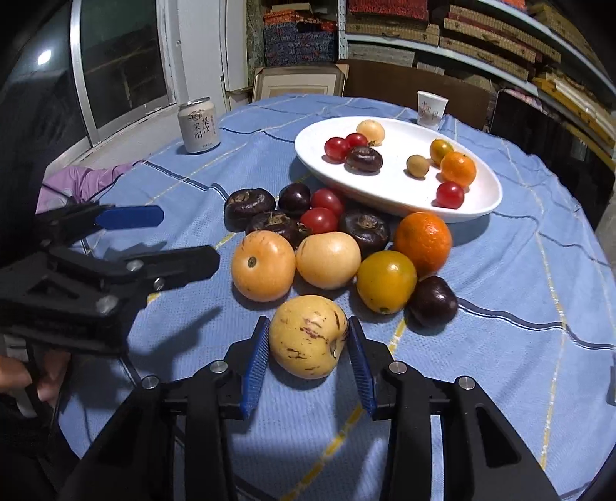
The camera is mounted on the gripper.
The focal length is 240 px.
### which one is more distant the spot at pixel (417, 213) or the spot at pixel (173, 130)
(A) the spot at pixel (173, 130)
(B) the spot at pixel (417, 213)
A

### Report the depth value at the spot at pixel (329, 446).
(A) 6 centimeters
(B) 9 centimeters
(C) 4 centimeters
B

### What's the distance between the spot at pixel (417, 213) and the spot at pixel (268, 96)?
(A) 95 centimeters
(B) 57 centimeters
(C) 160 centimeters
C

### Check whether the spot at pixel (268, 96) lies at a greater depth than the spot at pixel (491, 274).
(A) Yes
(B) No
A

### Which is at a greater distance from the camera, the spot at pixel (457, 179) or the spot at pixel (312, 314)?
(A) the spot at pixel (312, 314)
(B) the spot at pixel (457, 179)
B

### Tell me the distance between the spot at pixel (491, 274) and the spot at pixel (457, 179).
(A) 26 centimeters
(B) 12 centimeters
B

